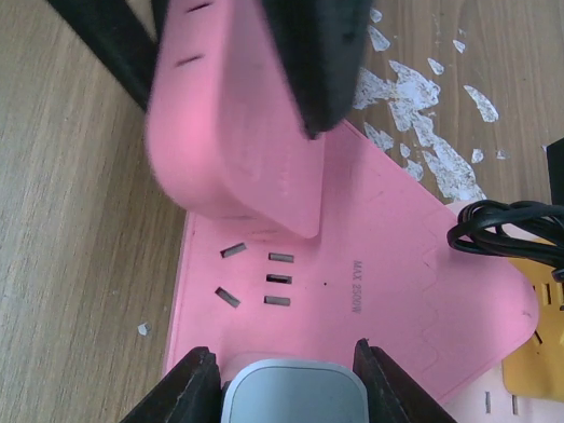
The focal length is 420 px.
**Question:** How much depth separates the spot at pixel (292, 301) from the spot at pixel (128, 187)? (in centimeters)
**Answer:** roughly 5.0 centimetres

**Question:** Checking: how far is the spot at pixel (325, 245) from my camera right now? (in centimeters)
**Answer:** roughly 12.5 centimetres

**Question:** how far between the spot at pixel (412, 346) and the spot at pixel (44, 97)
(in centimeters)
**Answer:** roughly 16.4 centimetres

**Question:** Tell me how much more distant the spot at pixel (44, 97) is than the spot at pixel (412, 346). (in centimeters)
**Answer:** roughly 4.7 centimetres

